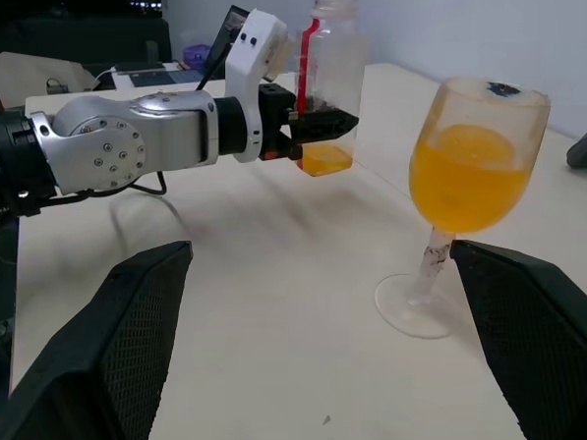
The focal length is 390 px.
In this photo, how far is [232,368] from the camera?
0.257 metres

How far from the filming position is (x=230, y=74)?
0.321 metres

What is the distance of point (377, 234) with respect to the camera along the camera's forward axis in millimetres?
386

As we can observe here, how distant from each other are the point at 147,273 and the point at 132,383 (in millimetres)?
20

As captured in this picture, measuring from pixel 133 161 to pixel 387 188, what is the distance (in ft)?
0.955

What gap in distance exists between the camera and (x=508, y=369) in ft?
0.262

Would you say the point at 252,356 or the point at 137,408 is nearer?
the point at 137,408

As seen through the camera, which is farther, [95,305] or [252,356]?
[252,356]

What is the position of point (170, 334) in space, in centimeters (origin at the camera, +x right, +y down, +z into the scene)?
(-2.7, 2.5, 8.4)

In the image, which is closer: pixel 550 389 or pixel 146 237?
pixel 550 389

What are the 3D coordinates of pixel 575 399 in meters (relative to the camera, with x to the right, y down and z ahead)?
(0.045, 0.029, 0.063)

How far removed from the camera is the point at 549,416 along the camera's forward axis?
0.068 metres

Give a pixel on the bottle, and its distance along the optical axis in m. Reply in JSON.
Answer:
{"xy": [333, 74], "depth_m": 0.342}

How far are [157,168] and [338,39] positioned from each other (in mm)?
185

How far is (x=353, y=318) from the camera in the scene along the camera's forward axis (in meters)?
0.300

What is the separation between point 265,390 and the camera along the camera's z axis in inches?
9.73

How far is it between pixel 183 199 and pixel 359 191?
19.8cm

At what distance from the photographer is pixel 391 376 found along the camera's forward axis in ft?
0.858

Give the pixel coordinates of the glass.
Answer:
(470,177)
